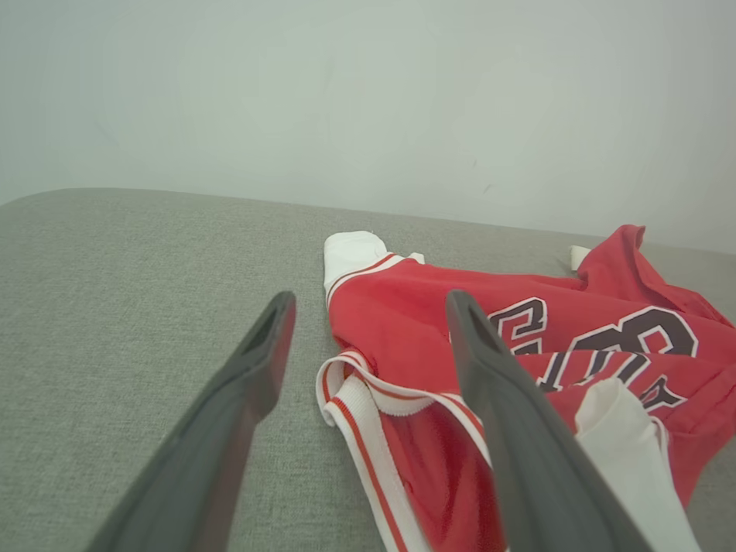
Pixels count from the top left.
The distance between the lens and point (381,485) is 6.3 inches.
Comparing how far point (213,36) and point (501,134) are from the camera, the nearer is point (213,36).
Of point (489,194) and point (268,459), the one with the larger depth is point (489,194).
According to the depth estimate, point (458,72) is 19.7 inches from the camera.
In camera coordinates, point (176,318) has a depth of 9.1 inches.
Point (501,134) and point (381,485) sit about 20.6 inches from each other.
